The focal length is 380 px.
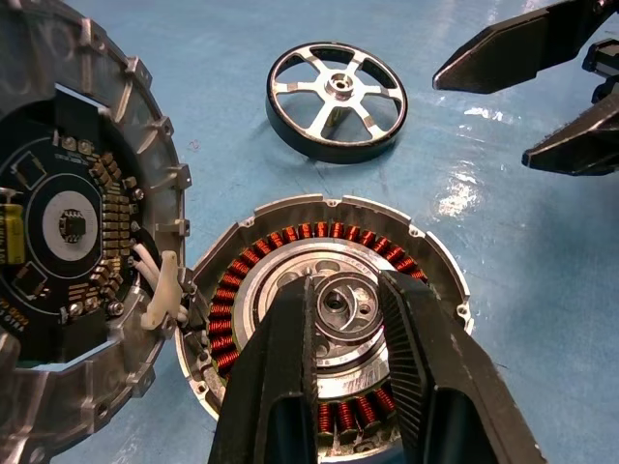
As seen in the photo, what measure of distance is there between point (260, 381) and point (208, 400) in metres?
0.058

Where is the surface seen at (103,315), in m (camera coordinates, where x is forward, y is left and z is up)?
(0.094, 0.052, -0.020)

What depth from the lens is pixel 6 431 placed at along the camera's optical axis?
67 mm

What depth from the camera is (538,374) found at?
0.499 ft

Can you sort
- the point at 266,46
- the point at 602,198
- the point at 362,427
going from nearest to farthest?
the point at 362,427
the point at 602,198
the point at 266,46

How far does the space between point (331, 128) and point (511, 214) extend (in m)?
0.117

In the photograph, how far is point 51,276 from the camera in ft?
0.265

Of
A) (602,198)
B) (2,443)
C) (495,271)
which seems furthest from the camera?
(602,198)

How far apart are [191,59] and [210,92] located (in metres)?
0.055

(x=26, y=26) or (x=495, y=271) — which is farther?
(x=495, y=271)

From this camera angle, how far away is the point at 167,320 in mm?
113

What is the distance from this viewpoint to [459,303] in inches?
5.39

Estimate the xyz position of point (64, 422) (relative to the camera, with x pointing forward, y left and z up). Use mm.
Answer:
(77, 51, -39)

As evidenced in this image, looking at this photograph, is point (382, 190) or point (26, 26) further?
point (382, 190)

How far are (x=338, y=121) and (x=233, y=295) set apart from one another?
15.0 centimetres

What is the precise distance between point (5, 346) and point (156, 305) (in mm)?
44

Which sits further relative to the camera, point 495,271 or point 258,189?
point 258,189

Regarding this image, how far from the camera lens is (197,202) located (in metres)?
0.212

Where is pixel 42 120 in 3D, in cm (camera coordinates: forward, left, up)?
(7.7, 5.5, 2.4)

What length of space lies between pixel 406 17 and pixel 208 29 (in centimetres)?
18.4

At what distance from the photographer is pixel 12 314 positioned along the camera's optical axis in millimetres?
72

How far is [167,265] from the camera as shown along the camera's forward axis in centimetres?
11.3

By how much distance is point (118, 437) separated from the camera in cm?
14.0
